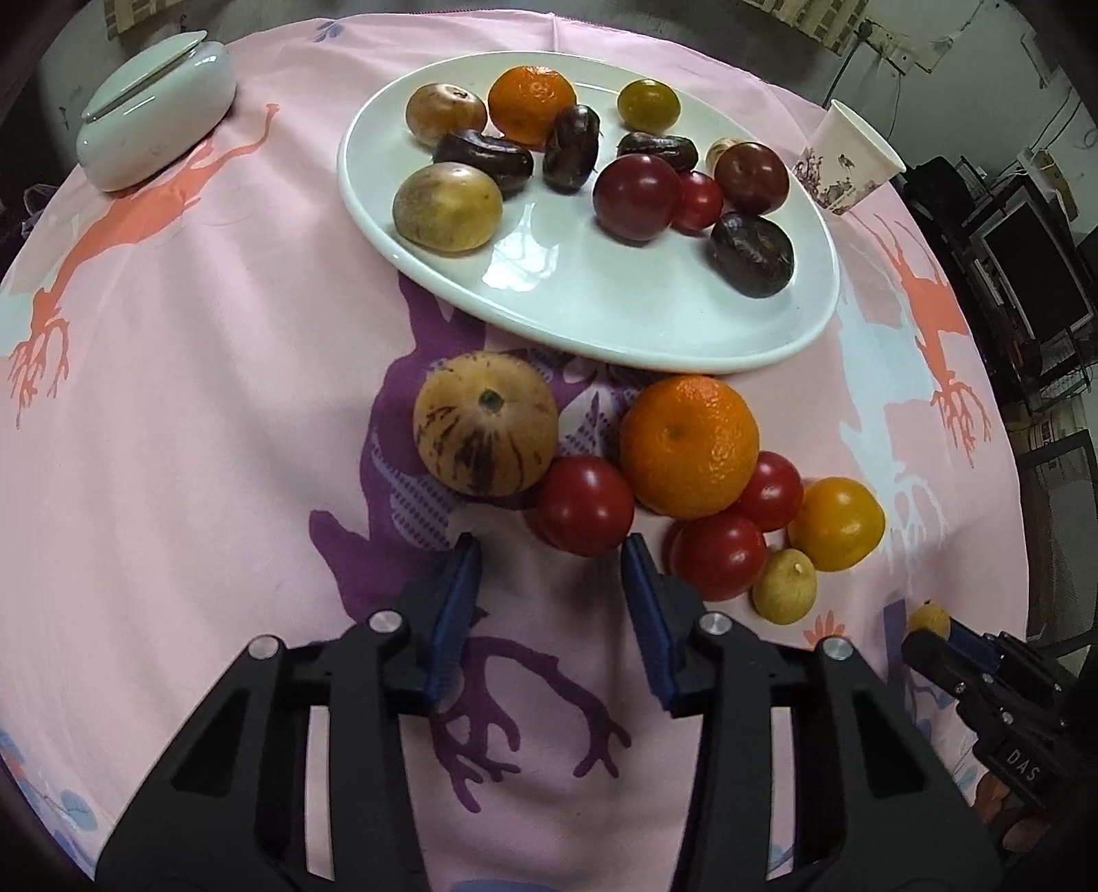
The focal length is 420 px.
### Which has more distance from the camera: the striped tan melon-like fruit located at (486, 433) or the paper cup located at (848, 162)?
The paper cup.

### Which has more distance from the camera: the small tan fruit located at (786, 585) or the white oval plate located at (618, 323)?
The white oval plate.

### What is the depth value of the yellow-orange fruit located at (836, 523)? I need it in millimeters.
126 millimeters.

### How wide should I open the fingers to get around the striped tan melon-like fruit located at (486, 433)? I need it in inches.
1.6 inches.

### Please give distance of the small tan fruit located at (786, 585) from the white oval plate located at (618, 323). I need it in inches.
4.6 inches.

